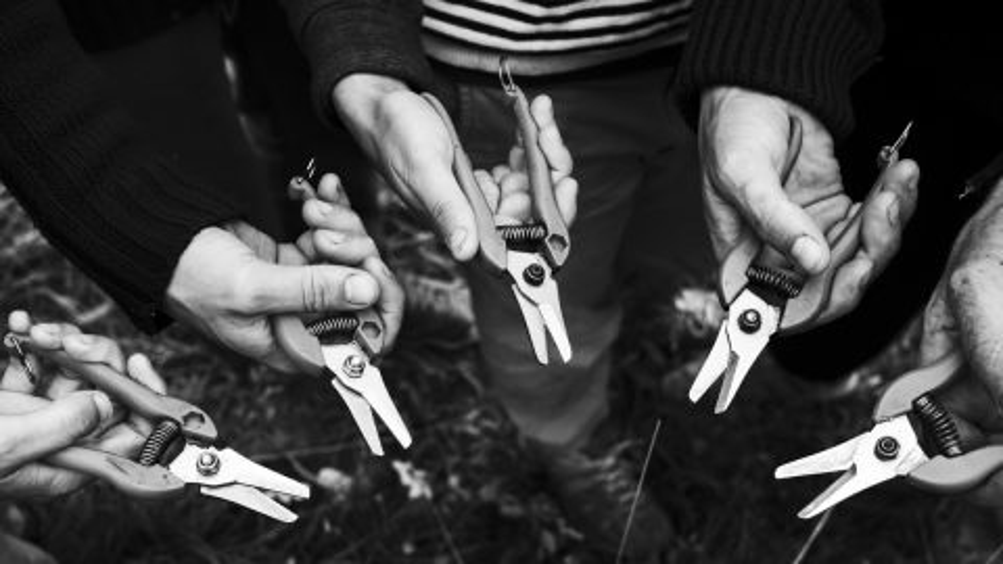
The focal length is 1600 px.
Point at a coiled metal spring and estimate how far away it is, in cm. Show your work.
Position in the image: (774, 280)
Edge pixels: (747, 270), (799, 291)
Span in pixels = sqrt((799 - 747)^2 + (291 - 270)^2) = 56 px
True span: about 2.9 cm
Depth = focal length * true span / span in pixels = 1600 * 2.9 / 56 = 82.9 cm
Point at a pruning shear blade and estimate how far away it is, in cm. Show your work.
Position in the image: (859, 462)
Edge pixels: (776, 477), (918, 439)
Span in pixels = sqrt((918 - 776)^2 + (477 - 439)^2) = 147 px
True span: about 7.3 cm
Depth = focal length * true span / span in pixels = 1600 * 7.3 / 147 = 79.5 cm
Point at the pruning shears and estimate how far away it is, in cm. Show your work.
Position in the image: (525, 239)
Edge pixels: (500, 61), (563, 360)
Span in pixels = sqrt((563 - 500)^2 + (360 - 61)^2) = 306 px
True span: about 15.8 cm
Depth = focal length * true span / span in pixels = 1600 * 15.8 / 306 = 82.6 cm
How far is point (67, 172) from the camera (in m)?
0.807
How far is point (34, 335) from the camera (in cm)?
81.7
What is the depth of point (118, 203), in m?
0.814
